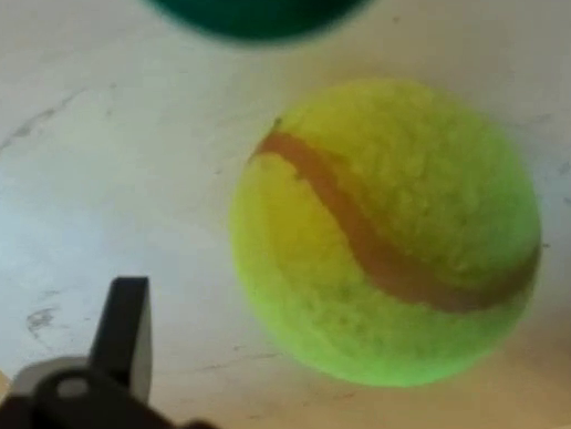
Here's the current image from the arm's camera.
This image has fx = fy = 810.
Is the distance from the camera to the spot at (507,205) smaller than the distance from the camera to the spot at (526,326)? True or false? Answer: True
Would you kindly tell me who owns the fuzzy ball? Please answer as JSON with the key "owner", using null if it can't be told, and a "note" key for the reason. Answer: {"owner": null, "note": "The photo can't show who owns it."}
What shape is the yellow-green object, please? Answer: Round, like a sphere.
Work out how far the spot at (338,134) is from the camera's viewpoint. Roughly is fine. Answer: Depth: 15 cm.
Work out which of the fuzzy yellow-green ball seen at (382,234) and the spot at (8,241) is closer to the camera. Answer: I'd say the fuzzy yellow-green ball seen at (382,234).
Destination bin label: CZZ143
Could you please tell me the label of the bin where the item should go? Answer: CZZ143
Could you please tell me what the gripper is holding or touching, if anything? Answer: The gripper doesn't appear to be holding or touching anything.
